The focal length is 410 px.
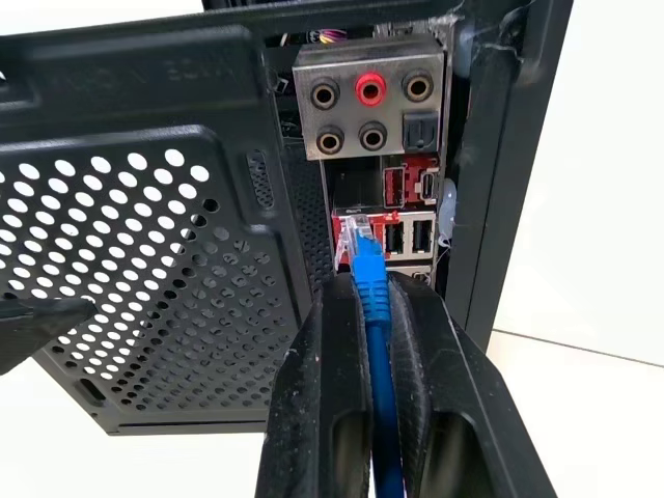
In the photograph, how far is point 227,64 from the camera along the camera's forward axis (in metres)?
0.096

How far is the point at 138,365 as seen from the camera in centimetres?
17.9

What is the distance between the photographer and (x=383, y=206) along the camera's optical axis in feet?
0.415

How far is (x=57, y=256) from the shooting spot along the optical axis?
0.444 ft

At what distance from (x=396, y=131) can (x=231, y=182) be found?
4.9 centimetres

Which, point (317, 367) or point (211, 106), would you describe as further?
point (211, 106)

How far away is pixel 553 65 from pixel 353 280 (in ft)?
0.223

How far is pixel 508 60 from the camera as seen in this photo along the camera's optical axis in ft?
0.309

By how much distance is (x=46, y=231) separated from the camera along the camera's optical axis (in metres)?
0.128

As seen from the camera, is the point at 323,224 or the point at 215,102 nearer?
the point at 215,102

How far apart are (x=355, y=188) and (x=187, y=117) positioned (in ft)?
0.172

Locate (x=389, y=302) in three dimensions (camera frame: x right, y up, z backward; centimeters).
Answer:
(1.3, -1.1, -8.7)

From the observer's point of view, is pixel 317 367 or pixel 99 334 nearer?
pixel 317 367

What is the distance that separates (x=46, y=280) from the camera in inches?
5.61

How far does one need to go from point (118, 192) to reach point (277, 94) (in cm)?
5.5

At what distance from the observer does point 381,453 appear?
6.8 centimetres

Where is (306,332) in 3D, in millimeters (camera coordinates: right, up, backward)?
(-4, -15, -73)

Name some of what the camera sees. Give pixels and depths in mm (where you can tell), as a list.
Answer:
- black computer tower (157, 260): 137 mm
- thin blue ethernet cable (370, 301)
